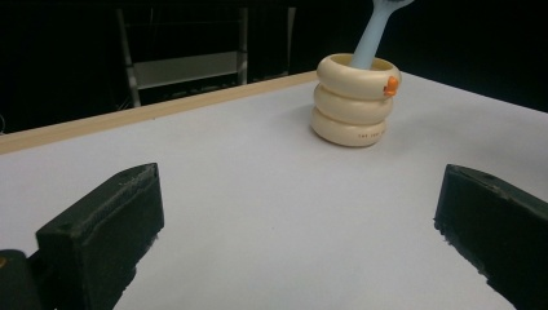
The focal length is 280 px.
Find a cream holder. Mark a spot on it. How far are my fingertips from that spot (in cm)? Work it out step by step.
Where the fingertips would meet: pixel (299, 170), depth ~ 11.2 cm
Cream holder: pixel (354, 92), depth ~ 32.0 cm
Ahead = object depth - fingertip depth = 32.0 - 11.2 = 20.8 cm
Right of the fingertips ~ 8.3 cm
Down from the fingertips ~ -7.7 cm
Straight-line distance = sqrt(ahead**2 + right**2 + down**2) = sqrt(20.8**2 + 8.3**2 + (-7.7)**2) = 23.7 cm
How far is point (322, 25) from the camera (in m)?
1.45
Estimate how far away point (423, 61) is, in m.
0.78
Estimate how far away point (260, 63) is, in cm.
218.0
